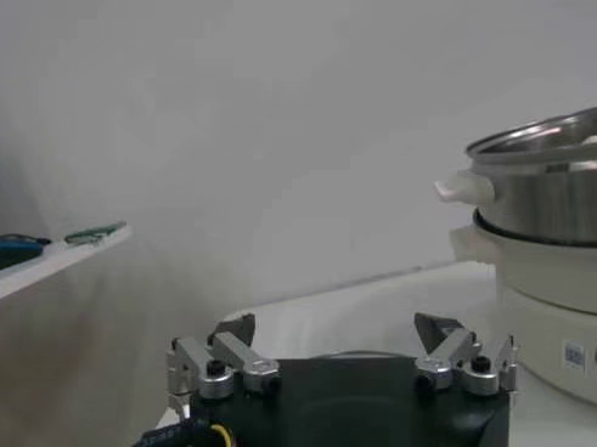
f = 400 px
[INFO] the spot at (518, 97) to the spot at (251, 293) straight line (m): 0.560
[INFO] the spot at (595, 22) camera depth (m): 0.585
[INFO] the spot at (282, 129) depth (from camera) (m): 0.671
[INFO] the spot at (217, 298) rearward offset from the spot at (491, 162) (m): 0.423
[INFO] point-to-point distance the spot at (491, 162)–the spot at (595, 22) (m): 0.464
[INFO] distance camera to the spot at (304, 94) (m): 0.655
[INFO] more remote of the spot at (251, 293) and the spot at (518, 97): spot at (251, 293)
